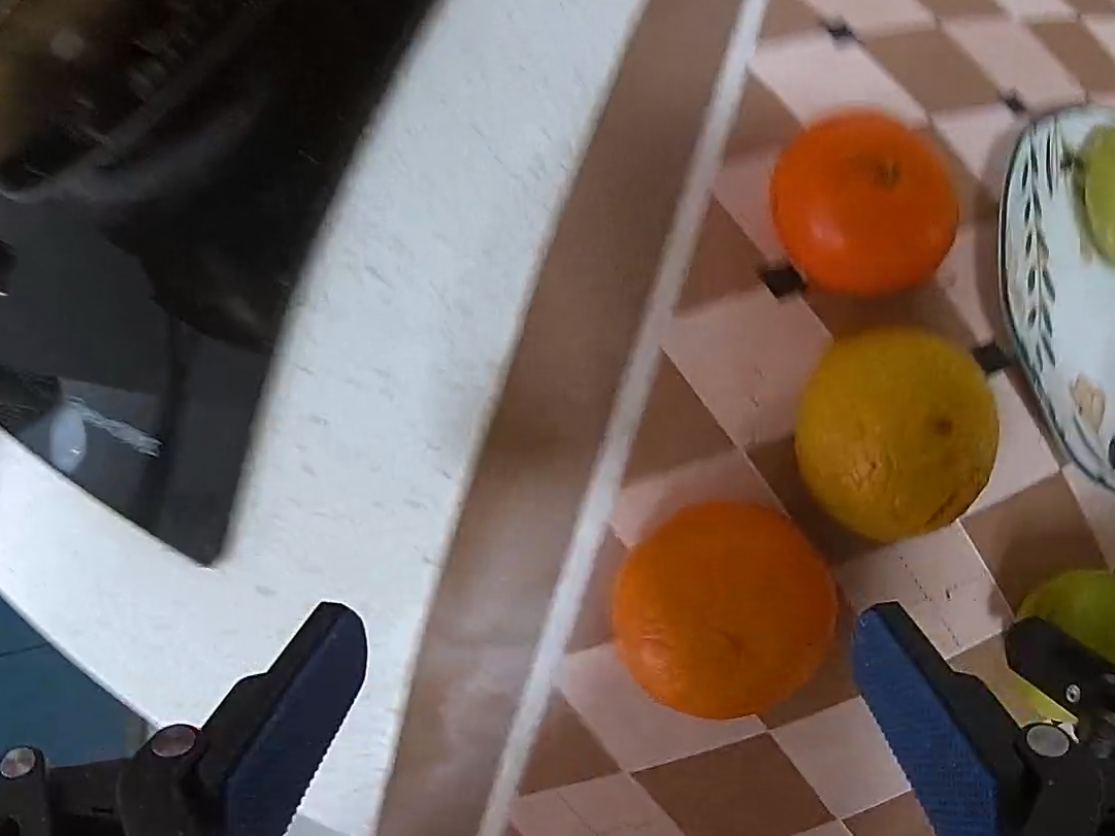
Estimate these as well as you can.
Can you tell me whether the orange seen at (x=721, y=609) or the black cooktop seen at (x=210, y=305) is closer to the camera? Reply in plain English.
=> Of the black cooktop seen at (x=210, y=305) and the orange seen at (x=721, y=609), the one nearer the lens is the orange.
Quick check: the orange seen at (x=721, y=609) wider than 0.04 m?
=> yep
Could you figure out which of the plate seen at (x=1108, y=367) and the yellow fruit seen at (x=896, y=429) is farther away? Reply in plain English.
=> Of the plate seen at (x=1108, y=367) and the yellow fruit seen at (x=896, y=429), the more remote from the camera is the plate.
